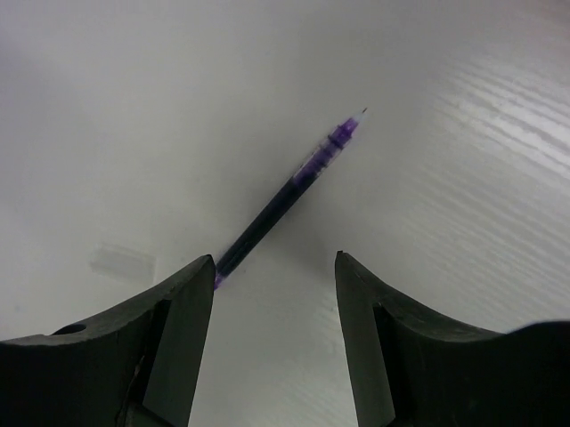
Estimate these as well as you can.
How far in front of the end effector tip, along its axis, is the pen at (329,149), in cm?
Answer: 4.8
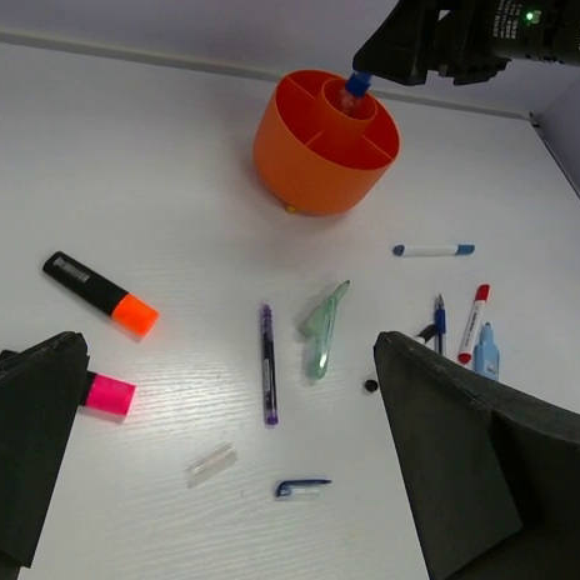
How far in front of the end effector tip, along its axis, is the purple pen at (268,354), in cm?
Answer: 15.1
